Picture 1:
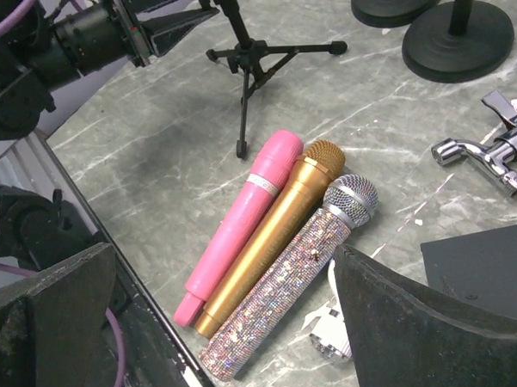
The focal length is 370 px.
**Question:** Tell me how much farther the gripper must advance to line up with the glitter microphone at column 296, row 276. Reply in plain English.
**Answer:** The glitter microphone at column 296, row 276 is 3.5 inches ahead.

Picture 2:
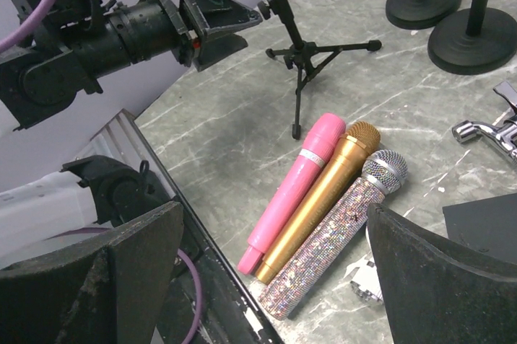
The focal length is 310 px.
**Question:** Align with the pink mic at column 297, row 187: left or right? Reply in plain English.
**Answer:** Looks like right.

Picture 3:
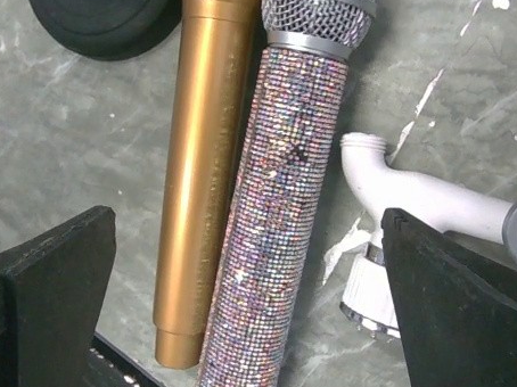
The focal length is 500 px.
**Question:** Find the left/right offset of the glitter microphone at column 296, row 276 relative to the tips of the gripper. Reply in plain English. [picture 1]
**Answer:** Roughly 2.4 inches right for the glitter microphone at column 296, row 276.

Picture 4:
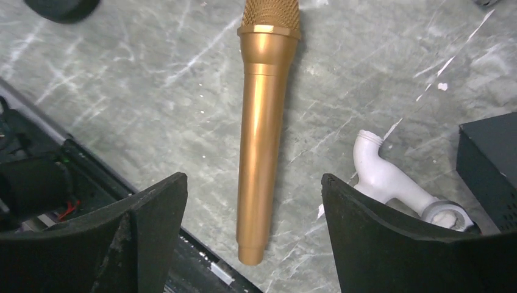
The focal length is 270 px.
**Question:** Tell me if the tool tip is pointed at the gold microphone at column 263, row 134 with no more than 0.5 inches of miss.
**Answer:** No.

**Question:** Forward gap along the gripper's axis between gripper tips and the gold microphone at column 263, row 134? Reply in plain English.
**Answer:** 2.4 inches in the pointing direction.

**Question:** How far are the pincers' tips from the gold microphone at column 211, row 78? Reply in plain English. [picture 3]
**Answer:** 3.7 inches from the fingertips.

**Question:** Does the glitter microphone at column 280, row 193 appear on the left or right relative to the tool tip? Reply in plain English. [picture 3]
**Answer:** Right.

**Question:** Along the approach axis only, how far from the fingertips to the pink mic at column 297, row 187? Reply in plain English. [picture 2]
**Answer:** It's 6.2 inches.

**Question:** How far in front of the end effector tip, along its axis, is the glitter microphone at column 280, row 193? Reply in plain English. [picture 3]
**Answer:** The glitter microphone at column 280, row 193 is 1.7 inches ahead.

